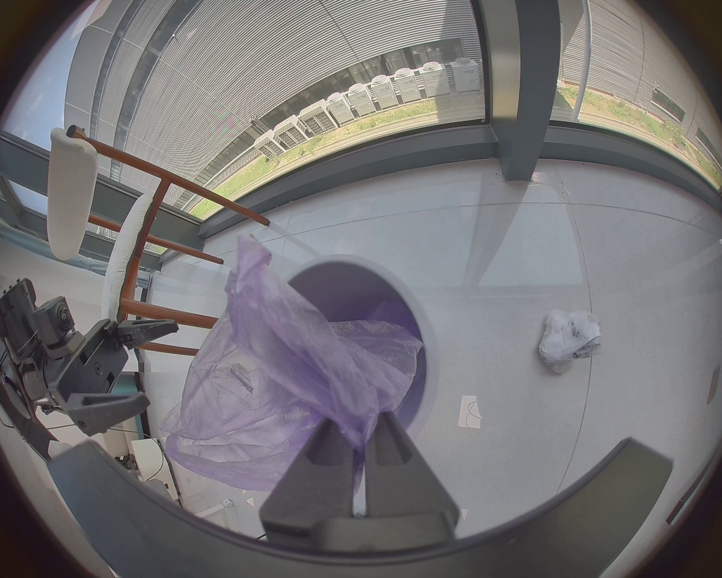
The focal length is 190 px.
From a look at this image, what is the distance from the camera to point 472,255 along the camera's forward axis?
0.360 meters

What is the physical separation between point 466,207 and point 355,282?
0.326m

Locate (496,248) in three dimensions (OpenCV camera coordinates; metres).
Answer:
(0.274, -0.082, 0.341)

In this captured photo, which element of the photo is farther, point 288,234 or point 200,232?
point 200,232

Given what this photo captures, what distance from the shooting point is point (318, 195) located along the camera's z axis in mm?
588

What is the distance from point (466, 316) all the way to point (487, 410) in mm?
188

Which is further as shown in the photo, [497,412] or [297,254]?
[297,254]

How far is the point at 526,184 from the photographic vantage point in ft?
1.059

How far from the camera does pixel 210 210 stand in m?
0.874

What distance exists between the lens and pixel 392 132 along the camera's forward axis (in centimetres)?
43.2

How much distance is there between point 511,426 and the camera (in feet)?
0.862

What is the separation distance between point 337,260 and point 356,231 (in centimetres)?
31.3

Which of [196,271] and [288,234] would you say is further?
[196,271]

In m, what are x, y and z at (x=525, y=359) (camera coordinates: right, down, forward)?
(0.304, 0.128, 0.281)

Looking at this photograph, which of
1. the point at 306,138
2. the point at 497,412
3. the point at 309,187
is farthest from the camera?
the point at 309,187

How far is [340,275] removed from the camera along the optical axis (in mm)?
234

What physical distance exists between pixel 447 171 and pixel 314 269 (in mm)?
426

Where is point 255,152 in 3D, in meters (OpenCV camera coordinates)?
(-0.335, -0.441, 0.506)

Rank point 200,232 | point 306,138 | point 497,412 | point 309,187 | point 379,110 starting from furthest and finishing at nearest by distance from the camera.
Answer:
point 200,232, point 309,187, point 306,138, point 379,110, point 497,412

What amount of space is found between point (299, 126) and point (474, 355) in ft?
2.262

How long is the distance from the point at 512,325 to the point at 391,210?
1.209 feet

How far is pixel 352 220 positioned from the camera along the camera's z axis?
50.9cm

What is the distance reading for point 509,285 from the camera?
0.319m
